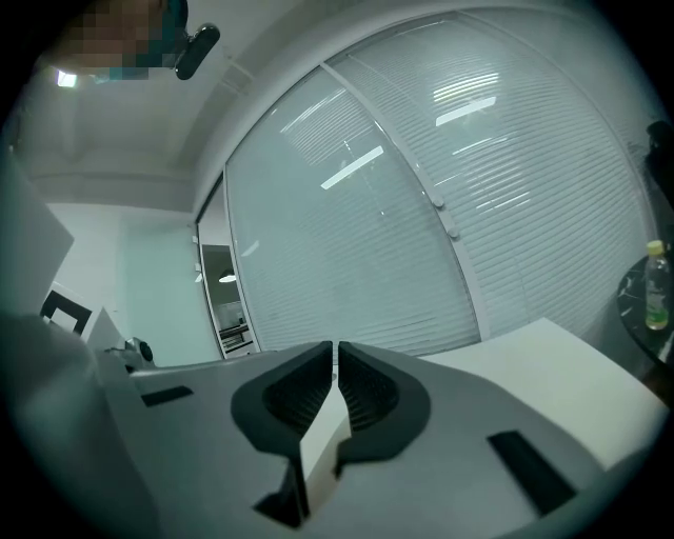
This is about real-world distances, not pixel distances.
Tell me how far it is between the spot at pixel <290, 122> and the spot at pixel <347, 331>. A rough figure will do.
Answer: 1110 millimetres
please estimate depth for the spot at pixel <351, 310>
A rough figure will do.
Answer: 570 millimetres
Can you tell how far the spot at pixel <402, 338> is from the camera? A rough figure will do.
Answer: 483 millimetres
